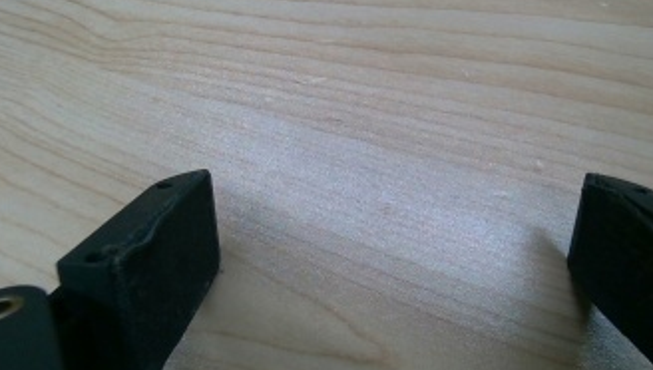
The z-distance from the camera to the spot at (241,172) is 11 cm.
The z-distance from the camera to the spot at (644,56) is 12 cm.
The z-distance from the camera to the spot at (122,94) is 13 cm.
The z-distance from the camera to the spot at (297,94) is 12 cm.
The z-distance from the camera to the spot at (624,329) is 7 cm.
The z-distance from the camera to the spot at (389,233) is 10 cm.
